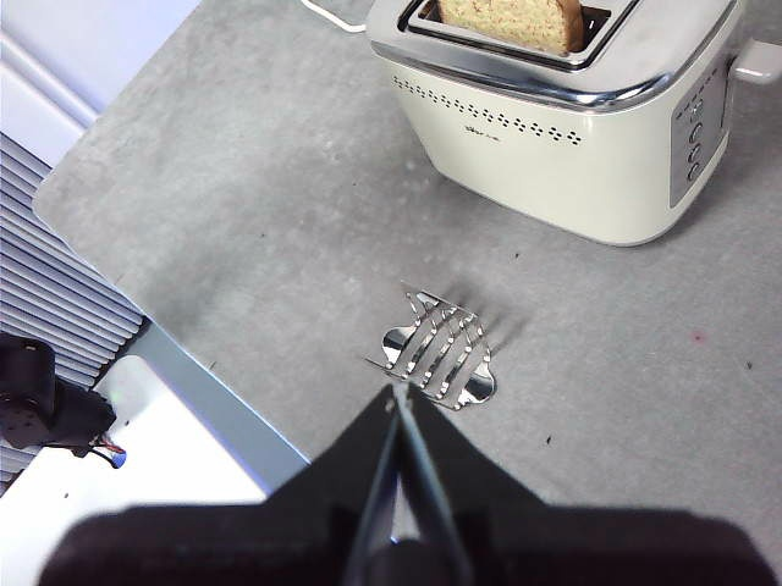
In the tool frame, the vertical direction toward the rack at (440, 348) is down.
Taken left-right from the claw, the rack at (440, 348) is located 34 millimetres right.
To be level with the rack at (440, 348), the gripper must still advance 323 millimetres.
